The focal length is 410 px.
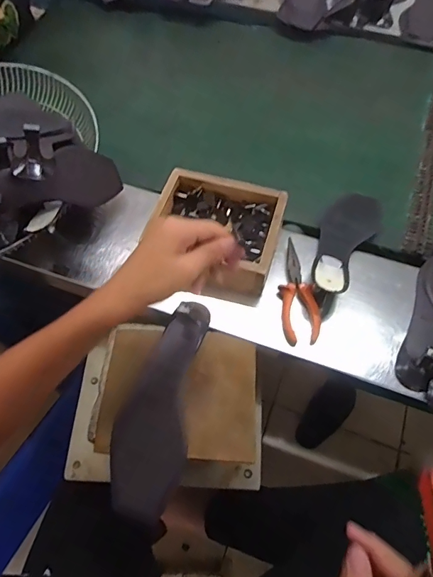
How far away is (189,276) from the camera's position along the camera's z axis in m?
0.392

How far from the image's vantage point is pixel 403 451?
1284 mm

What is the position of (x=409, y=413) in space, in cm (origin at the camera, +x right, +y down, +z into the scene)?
(60.7, 39.5, 129.6)

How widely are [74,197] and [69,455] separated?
0.378m

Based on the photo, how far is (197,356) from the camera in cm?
51.4

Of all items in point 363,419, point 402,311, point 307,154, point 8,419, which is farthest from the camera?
point 363,419

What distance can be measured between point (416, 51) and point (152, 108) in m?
0.567

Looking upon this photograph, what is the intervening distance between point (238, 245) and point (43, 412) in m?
0.822

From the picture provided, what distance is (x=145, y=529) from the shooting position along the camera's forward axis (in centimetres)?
44.6

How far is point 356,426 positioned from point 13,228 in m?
1.161

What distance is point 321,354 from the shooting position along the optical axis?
55.7 cm

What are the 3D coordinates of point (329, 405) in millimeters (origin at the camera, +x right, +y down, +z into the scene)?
(344, 357, 1250)

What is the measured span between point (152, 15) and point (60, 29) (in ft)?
0.756

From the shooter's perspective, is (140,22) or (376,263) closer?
(376,263)

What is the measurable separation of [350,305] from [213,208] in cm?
25.1

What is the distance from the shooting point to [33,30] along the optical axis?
40.38 inches

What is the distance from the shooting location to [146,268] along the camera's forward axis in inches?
15.09

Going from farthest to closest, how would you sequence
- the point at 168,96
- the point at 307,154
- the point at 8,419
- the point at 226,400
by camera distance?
the point at 168,96 → the point at 307,154 → the point at 226,400 → the point at 8,419

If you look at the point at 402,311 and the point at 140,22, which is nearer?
the point at 402,311

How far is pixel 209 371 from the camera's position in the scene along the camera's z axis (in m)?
0.507

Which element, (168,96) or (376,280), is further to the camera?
(168,96)

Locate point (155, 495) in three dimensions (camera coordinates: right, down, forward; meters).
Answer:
(-0.066, 0.227, 0.450)

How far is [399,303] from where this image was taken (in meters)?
0.585
